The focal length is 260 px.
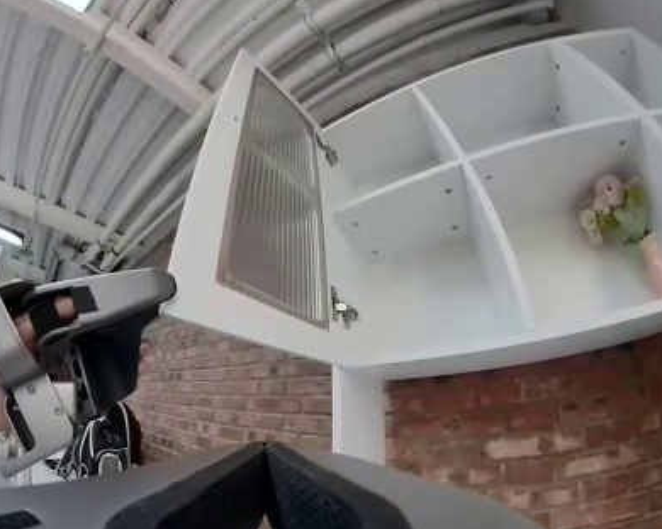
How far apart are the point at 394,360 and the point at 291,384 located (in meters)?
0.525

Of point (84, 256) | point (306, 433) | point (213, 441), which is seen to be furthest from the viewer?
point (84, 256)

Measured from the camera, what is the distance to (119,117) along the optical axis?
135.6 centimetres

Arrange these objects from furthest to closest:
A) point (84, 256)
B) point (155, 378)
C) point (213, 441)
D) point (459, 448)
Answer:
1. point (84, 256)
2. point (155, 378)
3. point (213, 441)
4. point (459, 448)

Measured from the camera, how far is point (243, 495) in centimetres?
6.7

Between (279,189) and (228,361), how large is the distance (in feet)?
2.687

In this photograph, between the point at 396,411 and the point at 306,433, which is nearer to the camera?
the point at 396,411

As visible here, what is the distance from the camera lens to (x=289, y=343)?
0.297 metres

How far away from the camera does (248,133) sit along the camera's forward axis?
15.28 inches

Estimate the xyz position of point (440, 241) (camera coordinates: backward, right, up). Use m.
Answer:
(-0.664, 0.277, 0.062)

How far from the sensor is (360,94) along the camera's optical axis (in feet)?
4.189

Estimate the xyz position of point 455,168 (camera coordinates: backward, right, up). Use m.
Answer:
(-0.481, 0.236, 0.182)

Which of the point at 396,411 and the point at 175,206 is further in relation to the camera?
the point at 175,206

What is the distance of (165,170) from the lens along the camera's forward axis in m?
1.434

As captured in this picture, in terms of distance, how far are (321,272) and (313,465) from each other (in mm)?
366

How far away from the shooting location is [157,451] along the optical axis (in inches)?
35.34

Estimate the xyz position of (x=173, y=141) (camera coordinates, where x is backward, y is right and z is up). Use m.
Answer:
(-1.249, -0.837, 0.739)

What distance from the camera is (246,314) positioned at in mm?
252

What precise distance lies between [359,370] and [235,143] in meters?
0.407

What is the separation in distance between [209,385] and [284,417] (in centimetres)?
43.1

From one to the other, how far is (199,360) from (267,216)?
3.288 ft

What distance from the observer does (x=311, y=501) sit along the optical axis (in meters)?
0.061

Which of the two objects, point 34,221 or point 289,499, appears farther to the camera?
point 34,221
